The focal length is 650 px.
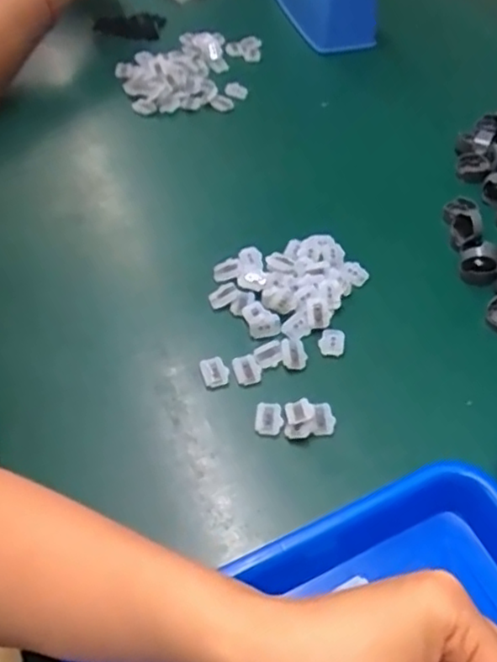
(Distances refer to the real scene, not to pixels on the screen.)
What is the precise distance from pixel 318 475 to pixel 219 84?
426 millimetres

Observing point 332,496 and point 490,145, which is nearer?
point 332,496

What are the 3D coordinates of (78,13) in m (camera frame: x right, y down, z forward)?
(-0.177, -0.333, 0.683)

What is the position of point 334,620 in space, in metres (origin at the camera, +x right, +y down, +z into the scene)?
(0.032, 0.109, 0.244)

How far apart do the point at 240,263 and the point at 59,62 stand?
14.24 inches

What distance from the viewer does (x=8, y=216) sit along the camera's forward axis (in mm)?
532

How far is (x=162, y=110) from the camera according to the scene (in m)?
0.621

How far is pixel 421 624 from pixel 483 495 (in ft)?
0.440

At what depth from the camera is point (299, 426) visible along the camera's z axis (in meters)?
0.396

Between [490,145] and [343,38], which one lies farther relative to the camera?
[343,38]

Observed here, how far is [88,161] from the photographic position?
58.1 cm

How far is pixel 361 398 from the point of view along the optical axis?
420mm

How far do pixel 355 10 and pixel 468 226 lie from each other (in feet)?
1.015

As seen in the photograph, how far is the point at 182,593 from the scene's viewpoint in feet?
0.872

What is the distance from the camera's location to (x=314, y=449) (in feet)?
1.301

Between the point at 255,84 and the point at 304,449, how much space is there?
415mm

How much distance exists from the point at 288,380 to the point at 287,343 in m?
0.026

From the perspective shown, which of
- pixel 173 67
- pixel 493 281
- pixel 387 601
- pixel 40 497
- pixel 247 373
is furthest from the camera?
pixel 173 67

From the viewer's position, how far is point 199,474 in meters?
0.386

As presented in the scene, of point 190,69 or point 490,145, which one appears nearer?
point 490,145

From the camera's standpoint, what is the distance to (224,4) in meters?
0.786

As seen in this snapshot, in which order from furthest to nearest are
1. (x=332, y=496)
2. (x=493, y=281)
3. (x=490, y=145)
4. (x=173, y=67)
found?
1. (x=173, y=67)
2. (x=490, y=145)
3. (x=493, y=281)
4. (x=332, y=496)

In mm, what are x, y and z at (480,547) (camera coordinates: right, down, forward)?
(127, 118, 348)
